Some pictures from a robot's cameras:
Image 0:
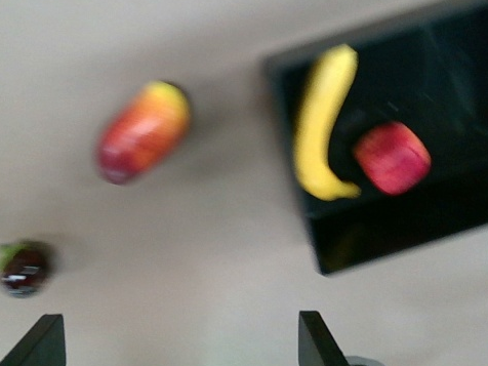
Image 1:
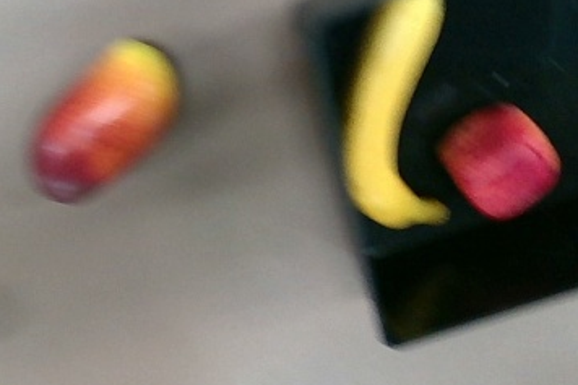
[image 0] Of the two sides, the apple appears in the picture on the right.
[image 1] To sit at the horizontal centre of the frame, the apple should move left.
